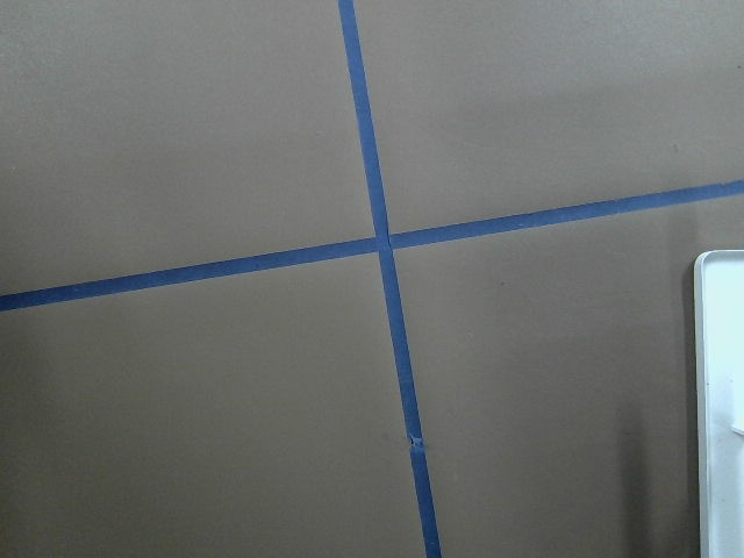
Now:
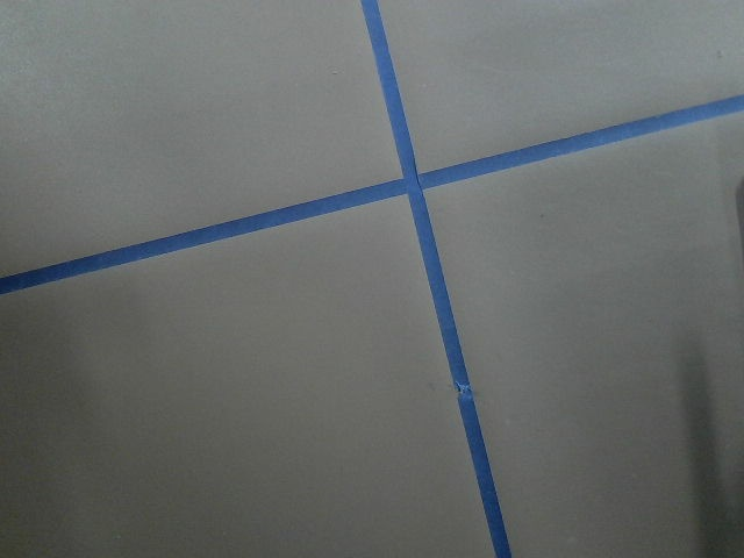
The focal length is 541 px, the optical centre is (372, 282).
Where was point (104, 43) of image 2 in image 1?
[99, 84]
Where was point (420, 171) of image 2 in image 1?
[391, 232]
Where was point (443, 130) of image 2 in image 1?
[416, 196]
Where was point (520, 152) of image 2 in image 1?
[486, 223]
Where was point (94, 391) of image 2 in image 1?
[58, 417]
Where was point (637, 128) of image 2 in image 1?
[596, 209]
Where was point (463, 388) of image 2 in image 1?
[416, 441]
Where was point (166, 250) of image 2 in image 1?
[142, 286]
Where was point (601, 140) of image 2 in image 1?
[562, 217]
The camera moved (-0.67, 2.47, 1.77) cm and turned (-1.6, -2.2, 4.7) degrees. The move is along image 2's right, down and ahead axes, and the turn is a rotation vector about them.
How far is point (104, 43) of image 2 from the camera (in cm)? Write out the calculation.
Match in image 1: (99, 84)
Lens distortion: small
With the camera's turn undone = (99, 84) rotated by (1.6, 2.2, -4.7) degrees = (106, 93)
Disparity in y = 93 - 43 = 50 px
Pixels from centre = 93 - 282 = -189 px
Depth = (focal length * move down - pixels from centre * move ahead) / disparity = (541 * 2.47 - (-189) * 1.77) / 50 = (1336.27 - (-334.53)) / 50 = 1670.8 / 50 = 33.4 cm
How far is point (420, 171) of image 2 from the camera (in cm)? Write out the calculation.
Match in image 1: (391, 232)
Lens distortion: small
With the camera's turn undone = (391, 232) rotated by (1.6, 2.2, -4.7) degrees = (407, 214)
Disparity in y = 214 - 171 = 43 px
Pixels from centre = 214 - 282 = -68 px
Depth = (focal length * move down - pixels from centre * move ahead) / disparity = (541 * 2.47 - (-68) * 1.77) / 43 = (1336.27 - (-120.36)) / 43 = 1456.63 / 43 = 33.9 cm
